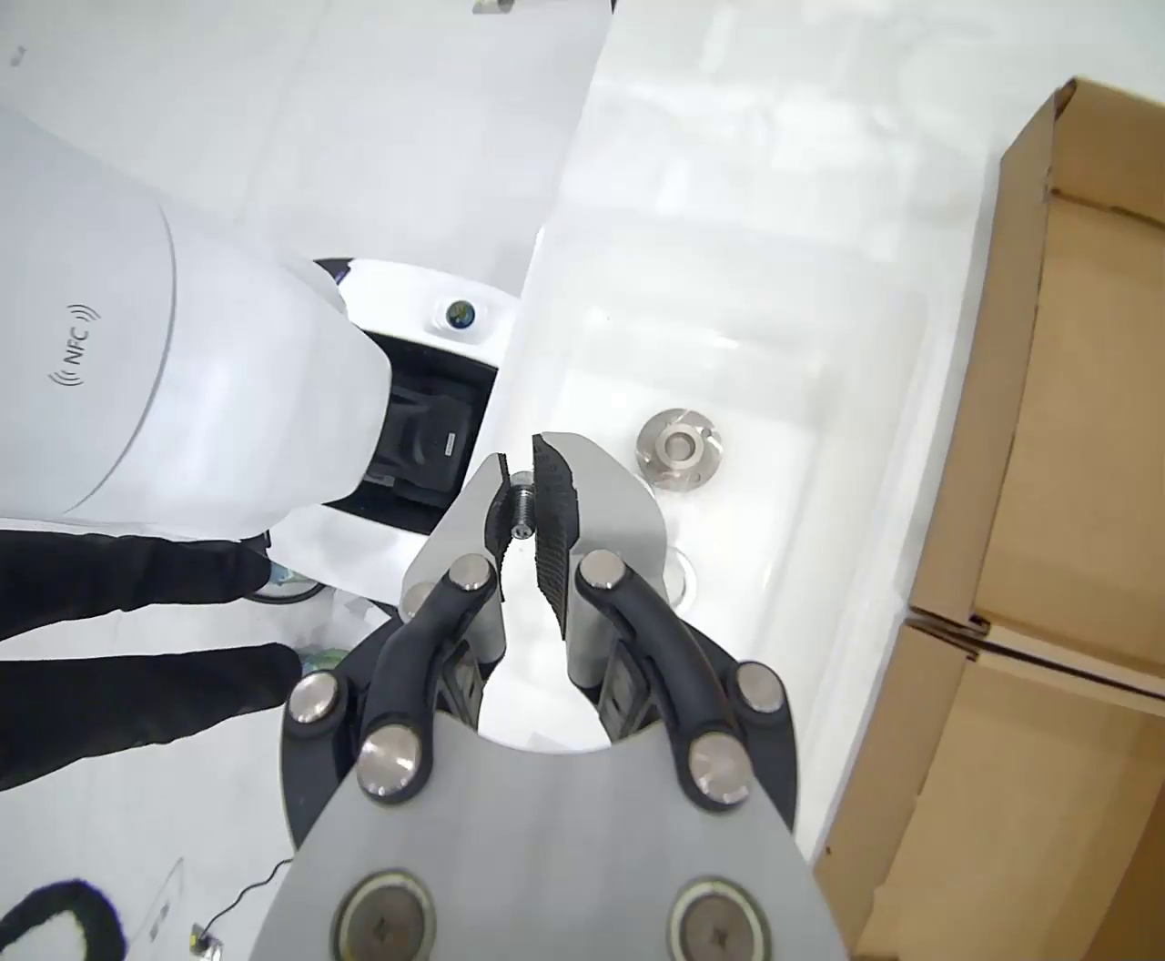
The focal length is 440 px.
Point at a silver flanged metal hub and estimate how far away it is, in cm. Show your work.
Position in the image: (680, 448)
Edge pixels: (638, 464), (719, 437)
Span in pixels = √((719 - 638)² + (464 - 437)²) = 85 px
Physical span ≈ 5.6 cm
Distance from the camera = focal length × physical span / span in pixels = 440 × 5.6 / 85 = 29.0 cm
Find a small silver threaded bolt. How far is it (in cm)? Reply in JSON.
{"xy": [521, 503], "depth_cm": 12.4}
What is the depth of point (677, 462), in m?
0.28
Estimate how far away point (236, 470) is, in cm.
27.4
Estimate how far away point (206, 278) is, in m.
0.24
